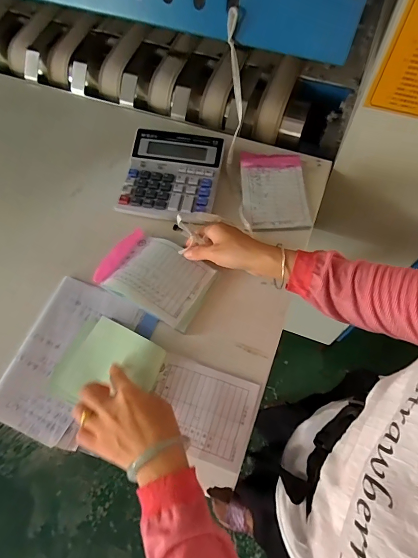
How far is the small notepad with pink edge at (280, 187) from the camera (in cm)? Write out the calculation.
Endpoints: (276, 155), (276, 231)
Real span ≈ 12.7 cm
Span in the image = 231 − 155 = 76 px
Focal length ≈ 350 px
Depth = focal length × real span / span in the image = 350 × 12.7 / 76 = 58.5 cm
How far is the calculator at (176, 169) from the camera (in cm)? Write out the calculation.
Endpoints: (129, 167), (217, 183)
Real span ≈ 14.9 cm
Span in the image = √((217 − 129)² + (183 − 167)²) = 89 px
Depth = focal length × real span / span in the image = 350 × 14.9 / 89 = 58.6 cm
